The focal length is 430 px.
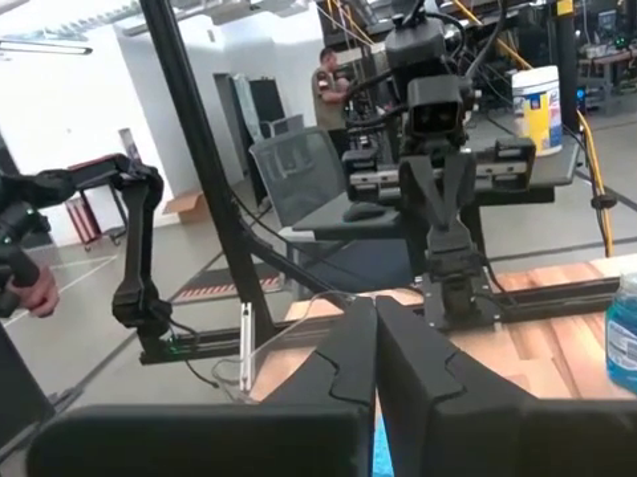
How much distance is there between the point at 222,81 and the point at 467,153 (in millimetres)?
5486

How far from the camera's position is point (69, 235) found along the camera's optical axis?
5693 mm

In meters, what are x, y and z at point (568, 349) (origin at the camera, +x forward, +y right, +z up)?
(0.609, 0.366, -0.162)

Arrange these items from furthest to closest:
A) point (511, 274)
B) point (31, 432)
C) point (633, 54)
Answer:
point (633, 54), point (31, 432), point (511, 274)

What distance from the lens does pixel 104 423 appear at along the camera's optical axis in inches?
1.38

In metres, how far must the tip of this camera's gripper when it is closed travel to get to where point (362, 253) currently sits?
1.612

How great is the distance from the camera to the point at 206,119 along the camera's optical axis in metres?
0.698

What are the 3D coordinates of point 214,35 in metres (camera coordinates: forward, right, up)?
(5.278, -1.263, 2.482)

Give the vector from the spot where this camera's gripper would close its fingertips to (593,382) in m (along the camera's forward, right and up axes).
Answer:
(0.431, 0.344, -0.168)

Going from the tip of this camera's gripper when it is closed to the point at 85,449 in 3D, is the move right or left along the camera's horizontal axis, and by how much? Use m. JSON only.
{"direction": "left", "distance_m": 0.034}

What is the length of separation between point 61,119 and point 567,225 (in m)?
5.353

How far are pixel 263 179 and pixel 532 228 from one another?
211.9 cm

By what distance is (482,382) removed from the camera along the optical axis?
0.063 m

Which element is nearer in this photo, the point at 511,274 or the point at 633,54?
the point at 511,274

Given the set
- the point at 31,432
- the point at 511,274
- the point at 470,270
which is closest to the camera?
the point at 470,270

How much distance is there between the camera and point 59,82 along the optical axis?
4.999m

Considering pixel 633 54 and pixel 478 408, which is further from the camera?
pixel 633 54

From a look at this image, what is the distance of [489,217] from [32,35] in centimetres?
509.0

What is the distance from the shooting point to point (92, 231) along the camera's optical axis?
5626 millimetres

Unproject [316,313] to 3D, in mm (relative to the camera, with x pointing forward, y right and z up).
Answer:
(857, -3, -149)

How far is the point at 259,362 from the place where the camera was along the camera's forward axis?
0.773m

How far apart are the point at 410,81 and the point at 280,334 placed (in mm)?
543

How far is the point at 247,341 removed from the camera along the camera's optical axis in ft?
2.485

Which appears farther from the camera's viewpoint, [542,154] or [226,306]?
[226,306]

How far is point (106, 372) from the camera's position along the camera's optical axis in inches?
103.97

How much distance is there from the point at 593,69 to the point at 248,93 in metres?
4.546

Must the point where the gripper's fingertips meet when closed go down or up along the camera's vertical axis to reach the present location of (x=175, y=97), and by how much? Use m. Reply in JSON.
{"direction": "up", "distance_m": 0.238}
